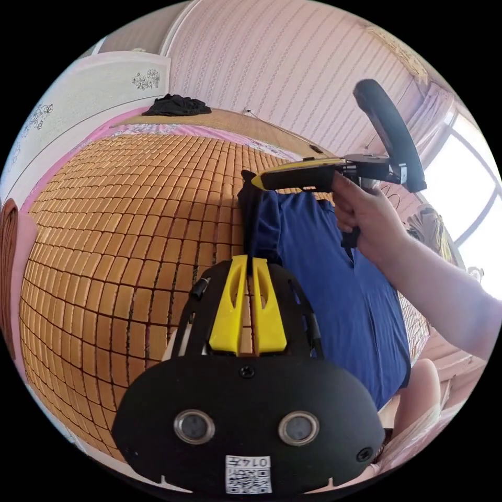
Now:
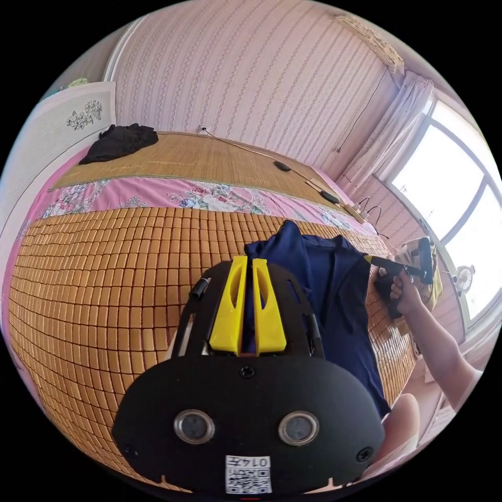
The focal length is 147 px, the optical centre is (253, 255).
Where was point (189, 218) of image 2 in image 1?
[254, 152]
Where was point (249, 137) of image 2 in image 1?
[288, 124]
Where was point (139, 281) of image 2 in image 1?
[222, 167]
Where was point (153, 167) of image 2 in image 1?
[216, 124]
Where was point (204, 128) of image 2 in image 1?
[249, 110]
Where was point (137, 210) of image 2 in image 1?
[213, 140]
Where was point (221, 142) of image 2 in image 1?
[264, 123]
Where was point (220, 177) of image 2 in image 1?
[270, 141]
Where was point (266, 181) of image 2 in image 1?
[304, 153]
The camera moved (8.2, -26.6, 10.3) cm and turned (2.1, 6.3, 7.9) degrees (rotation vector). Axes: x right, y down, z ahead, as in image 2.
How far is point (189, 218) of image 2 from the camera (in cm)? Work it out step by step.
Match in image 1: (254, 152)
Lens distortion: too large to triangulate
Estimated depth ≈ 39.9 cm
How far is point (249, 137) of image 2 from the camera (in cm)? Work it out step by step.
Match in image 1: (288, 124)
Lens distortion: too large to triangulate
Estimated depth ≈ 118.0 cm
